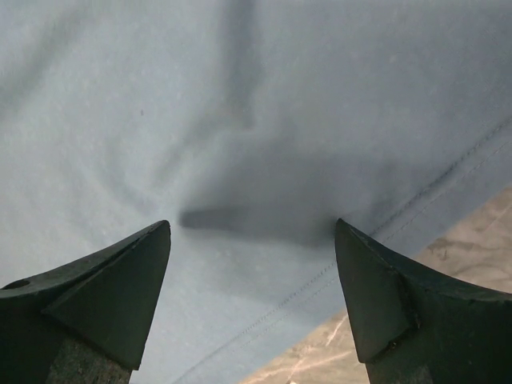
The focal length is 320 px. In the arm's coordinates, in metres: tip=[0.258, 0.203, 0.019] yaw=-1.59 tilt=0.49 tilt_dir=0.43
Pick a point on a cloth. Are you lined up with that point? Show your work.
Cloth: at (299, 112)
Going straight down, the gripper lands at: (256, 219)
Error right in the image ≈ 0.019 m
Error up in the image ≈ 0.053 m
Image right, in the arm's axes = (cos(yaw), sin(yaw)) = (cos(-1.59), sin(-1.59)) = (-0.019, -1.000)
Image up, in the arm's axes = (-sin(yaw), cos(yaw)) = (1.000, -0.019)
Move = error right × image right + error up × image up = 0.019 × (-0.019, -1.000) + 0.053 × (1.000, -0.019) = (0.053, -0.020) m
Target = tip + move = (0.258, 0.203) + (0.053, -0.020) = (0.311, 0.183) m
Length of the move = √(0.053² + (-0.020)²) = 0.057 m
Lined up (within 0.02 m)? 0.057 ≥ 0.02, so no
